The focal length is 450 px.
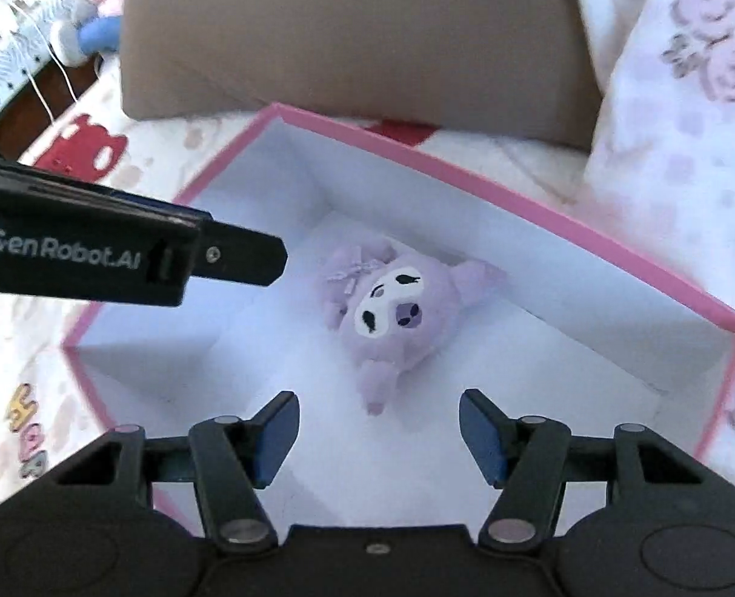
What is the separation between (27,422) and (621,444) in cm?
46.9

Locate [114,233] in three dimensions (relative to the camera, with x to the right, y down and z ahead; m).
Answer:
(-0.048, -0.012, 0.076)

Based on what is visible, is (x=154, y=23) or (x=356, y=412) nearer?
(x=356, y=412)

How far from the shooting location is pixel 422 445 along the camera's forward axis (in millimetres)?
245

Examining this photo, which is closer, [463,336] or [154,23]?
[463,336]

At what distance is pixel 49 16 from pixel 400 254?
1155 mm

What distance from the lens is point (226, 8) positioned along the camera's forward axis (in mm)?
339

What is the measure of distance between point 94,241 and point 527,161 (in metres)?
0.300

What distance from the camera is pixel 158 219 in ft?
0.279

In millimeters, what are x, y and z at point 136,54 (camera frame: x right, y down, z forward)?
(-280, -294, 434)

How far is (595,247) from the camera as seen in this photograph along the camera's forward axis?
0.551 ft

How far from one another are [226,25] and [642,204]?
37.6 centimetres

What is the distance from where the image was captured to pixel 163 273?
91 millimetres

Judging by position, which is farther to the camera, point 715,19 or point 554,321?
point 554,321

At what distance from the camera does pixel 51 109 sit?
2.820 ft

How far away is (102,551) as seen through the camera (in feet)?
0.152

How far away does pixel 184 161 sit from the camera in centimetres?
43.7

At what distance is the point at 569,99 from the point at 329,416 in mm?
249

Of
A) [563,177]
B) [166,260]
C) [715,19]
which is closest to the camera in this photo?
[166,260]

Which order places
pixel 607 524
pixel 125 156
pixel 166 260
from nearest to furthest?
pixel 607 524, pixel 166 260, pixel 125 156

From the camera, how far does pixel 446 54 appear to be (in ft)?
0.889

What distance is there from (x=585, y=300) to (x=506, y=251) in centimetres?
4.7

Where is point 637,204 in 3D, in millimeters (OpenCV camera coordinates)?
(129, -45, 186)
